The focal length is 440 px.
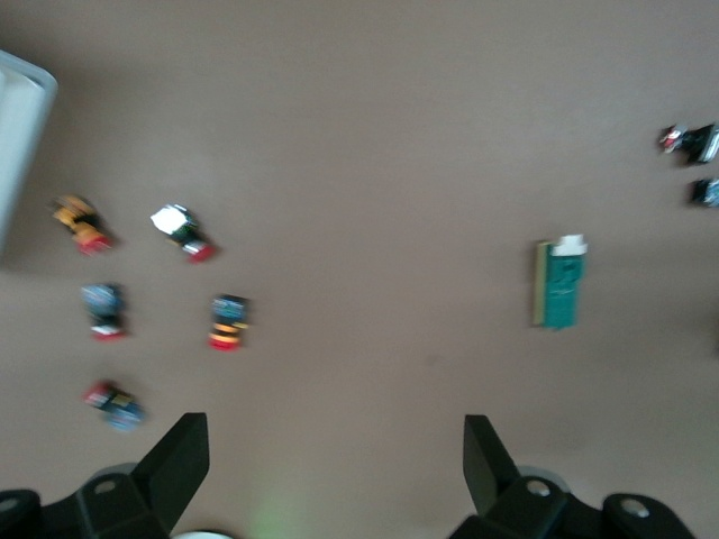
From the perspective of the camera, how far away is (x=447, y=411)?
2.198 feet

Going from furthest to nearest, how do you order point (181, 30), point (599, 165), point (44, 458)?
point (44, 458) > point (599, 165) > point (181, 30)

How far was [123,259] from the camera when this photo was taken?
617mm

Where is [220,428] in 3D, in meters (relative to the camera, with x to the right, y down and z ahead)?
(-0.218, 0.236, 0.663)

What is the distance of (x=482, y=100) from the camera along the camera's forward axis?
596 mm

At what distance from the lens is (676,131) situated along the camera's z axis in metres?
0.594

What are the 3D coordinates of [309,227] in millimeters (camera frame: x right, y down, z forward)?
(-76, -67, 618)

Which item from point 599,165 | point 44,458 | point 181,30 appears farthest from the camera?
point 44,458

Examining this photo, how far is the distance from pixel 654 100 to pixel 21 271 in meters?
0.926

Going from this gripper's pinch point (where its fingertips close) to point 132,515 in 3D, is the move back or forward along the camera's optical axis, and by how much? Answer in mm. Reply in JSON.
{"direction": "back", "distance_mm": 68}

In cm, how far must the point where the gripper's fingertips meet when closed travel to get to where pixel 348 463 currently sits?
56.6

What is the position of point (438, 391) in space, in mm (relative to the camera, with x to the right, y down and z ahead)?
(115, 179, 664)

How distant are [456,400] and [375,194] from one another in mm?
335

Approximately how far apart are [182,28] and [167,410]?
541mm

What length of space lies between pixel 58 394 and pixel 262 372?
12.12 inches

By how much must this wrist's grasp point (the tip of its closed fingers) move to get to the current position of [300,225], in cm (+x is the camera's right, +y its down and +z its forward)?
(-7.8, -13.2, 45.2)

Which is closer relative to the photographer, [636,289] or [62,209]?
[62,209]

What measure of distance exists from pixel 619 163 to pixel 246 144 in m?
0.527

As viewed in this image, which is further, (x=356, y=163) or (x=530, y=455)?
(x=530, y=455)

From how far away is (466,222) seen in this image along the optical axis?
0.624 metres

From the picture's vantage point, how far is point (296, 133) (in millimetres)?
596

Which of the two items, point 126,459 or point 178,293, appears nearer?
point 178,293

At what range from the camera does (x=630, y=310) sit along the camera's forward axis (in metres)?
0.653

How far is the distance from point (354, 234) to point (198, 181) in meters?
0.229

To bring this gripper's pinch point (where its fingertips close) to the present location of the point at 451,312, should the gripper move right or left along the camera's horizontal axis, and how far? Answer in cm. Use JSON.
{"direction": "right", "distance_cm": 14.0}

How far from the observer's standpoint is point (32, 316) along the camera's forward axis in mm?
627

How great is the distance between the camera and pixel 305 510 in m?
0.691
